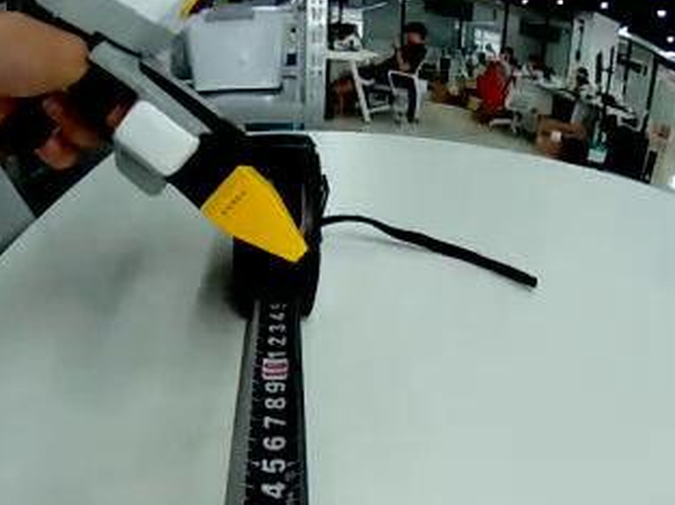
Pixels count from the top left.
**Question:** Can you measure the spot at (208,404) to the spot at (505,318) in inches?
**Answer:** around 7.0 in

**Question:** Figure out the depth difference between the spot at (83,322) and the closer spot at (83,376)
Report lengths in inches.
**Answer:** around 1.5 in

**Question:** How far away from the viewer does the spot at (339,408) sit in inches?
**Answer:** around 7.3 in

**Question:** If you stretched a string from the spot at (339,408) straight to the spot at (83,322), how long would it be in inches?
**Answer:** around 6.0 in

**Question:** Which object has the greater depth, the spot at (89,33) or the spot at (505,318)?
**Answer:** the spot at (505,318)

**Question:** Depth reading at the spot at (208,404) in inches?
**Answer:** around 7.1 in

